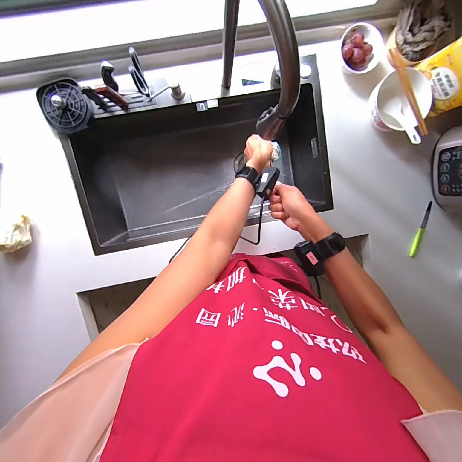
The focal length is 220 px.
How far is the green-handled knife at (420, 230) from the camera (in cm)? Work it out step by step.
Opposite edges: (431, 200), (410, 257)
Actual span across the line of sight ≈ 19.9 cm
Span in pixels = √((431 - 410)² + (257 - 200)²) = 61 px
Distance from the camera = focal length × actual span / span in pixels = 220 × 19.9 / 61 = 71.8 cm
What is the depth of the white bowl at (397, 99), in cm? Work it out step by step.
Opposite edges: (395, 70), (395, 130)
Actual span across the line of sight ≈ 16.8 cm
Span in pixels = 130 - 70 = 60 px
Distance from the camera = focal length × actual span / span in pixels = 220 × 16.8 / 60 = 61.6 cm
